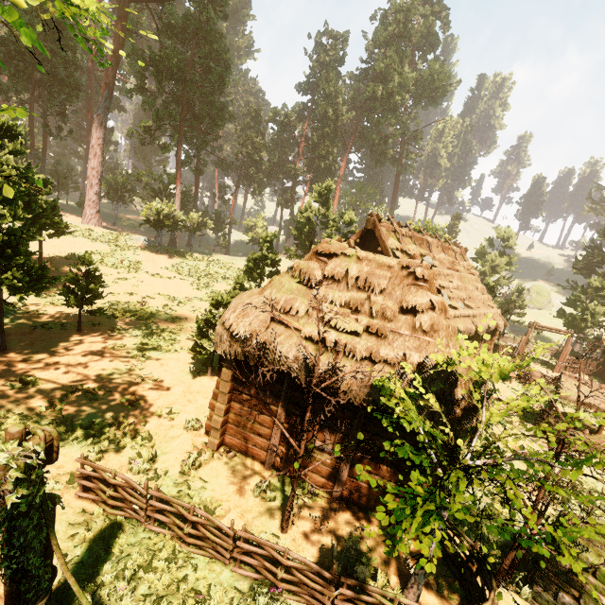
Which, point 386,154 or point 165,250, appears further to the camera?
point 386,154

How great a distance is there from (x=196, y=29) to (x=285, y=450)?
148 ft

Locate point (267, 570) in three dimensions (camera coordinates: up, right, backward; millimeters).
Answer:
(-5080, -654, -5734)

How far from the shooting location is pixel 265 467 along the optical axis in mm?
8648

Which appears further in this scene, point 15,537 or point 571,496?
point 571,496

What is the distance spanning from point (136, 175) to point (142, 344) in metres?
33.0

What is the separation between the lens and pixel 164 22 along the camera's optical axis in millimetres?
33219

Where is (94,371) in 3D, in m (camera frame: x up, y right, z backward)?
(-2.63, -7.99, -11.60)

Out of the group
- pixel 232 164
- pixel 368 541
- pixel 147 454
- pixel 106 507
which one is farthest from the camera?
pixel 232 164

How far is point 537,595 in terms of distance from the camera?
6.45 meters

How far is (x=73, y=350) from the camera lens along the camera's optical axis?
12.5 m

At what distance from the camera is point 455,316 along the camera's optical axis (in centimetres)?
1584

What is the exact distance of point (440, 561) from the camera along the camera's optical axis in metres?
6.98

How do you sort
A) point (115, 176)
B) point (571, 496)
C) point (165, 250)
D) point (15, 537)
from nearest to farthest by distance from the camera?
1. point (15, 537)
2. point (571, 496)
3. point (165, 250)
4. point (115, 176)

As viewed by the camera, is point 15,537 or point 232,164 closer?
point 15,537

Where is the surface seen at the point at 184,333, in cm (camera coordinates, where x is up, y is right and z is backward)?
(-169, -647, -1662)

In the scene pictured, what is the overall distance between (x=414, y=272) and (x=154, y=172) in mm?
63954

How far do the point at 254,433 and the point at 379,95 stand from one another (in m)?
53.2

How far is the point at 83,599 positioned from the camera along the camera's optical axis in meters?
4.20

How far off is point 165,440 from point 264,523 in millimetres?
3902

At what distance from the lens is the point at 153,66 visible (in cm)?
2992

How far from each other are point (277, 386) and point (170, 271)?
80.1 feet

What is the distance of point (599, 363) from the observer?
2666 cm
